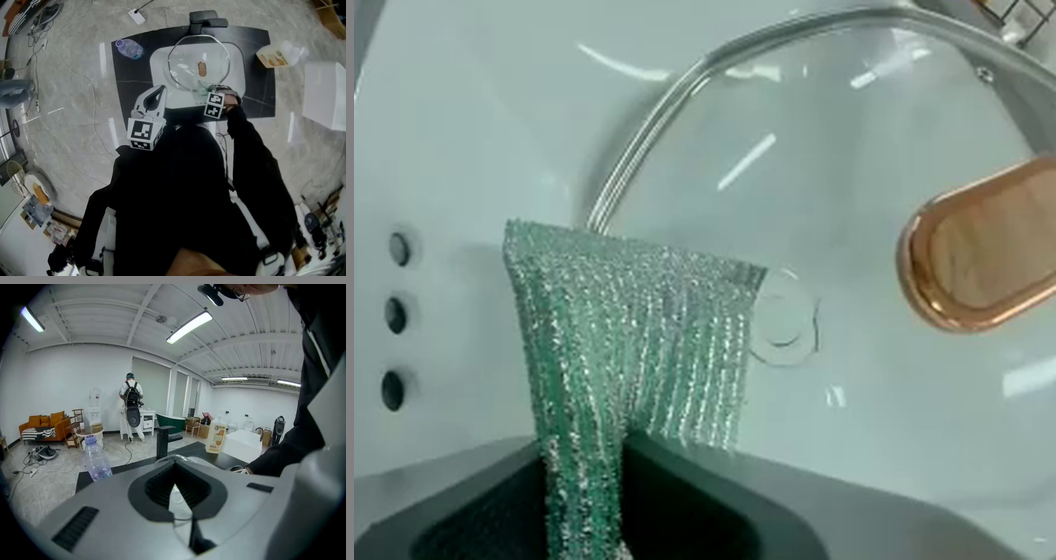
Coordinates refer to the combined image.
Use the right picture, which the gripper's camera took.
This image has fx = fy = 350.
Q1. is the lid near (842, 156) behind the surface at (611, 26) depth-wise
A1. yes

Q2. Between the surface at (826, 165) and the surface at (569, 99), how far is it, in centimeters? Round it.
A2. approx. 15cm

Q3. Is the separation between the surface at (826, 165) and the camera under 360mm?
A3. yes

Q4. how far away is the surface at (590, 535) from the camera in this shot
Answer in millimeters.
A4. approx. 86mm

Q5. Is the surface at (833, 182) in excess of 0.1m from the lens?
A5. yes

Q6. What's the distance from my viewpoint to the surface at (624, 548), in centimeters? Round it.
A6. approx. 9cm

